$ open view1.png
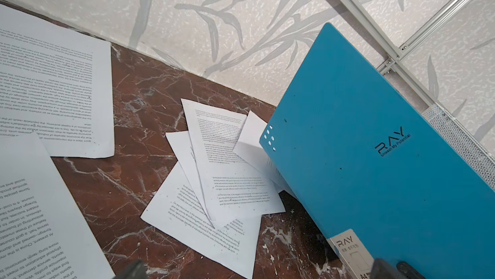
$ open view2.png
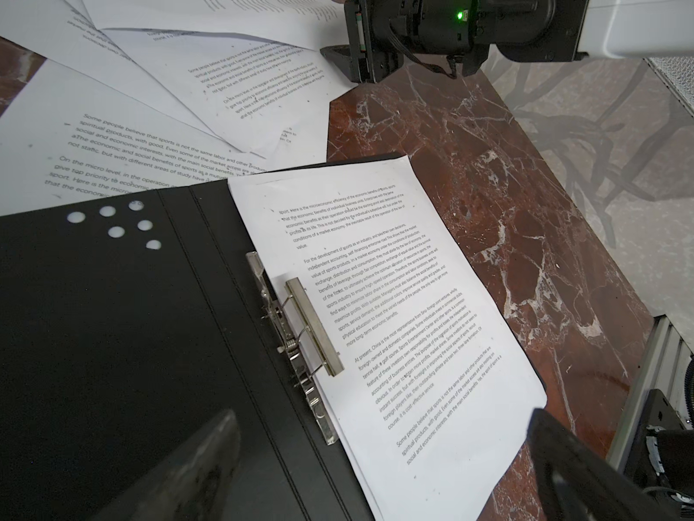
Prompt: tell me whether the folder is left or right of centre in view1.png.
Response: right

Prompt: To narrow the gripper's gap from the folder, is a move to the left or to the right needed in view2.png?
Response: left

